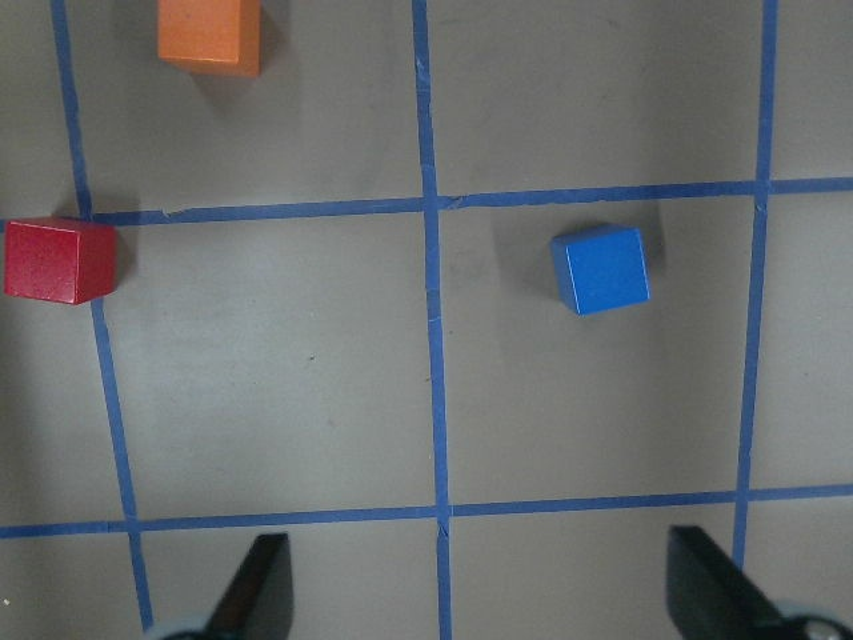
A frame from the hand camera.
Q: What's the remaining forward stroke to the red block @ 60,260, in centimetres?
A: The red block @ 60,260 lies ahead of the gripper tips, along the gripper axis, by 24.8 cm.
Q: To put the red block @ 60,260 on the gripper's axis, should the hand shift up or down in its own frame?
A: To aim directly at the red block @ 60,260, the end effector must shift, in its own frame, up.
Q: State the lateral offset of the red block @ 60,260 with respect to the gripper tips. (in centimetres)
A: I need to move sideways to line up with the red block @ 60,260, and the move is 25.1 cm to the left.
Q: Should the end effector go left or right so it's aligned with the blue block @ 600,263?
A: Horizontally, the blue block @ 600,263 is offset from the gripper to the right.
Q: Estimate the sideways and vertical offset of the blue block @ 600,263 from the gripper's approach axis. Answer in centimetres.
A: The sideways and vertical offset from the gripper's axis to the blue block @ 600,263 is 9.9 cm to the right and 6.7 cm up.
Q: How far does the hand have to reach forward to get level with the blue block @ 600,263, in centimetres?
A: Measured along the approach axis, the fingertips are short of the blue block @ 600,263 by 25.2 cm.
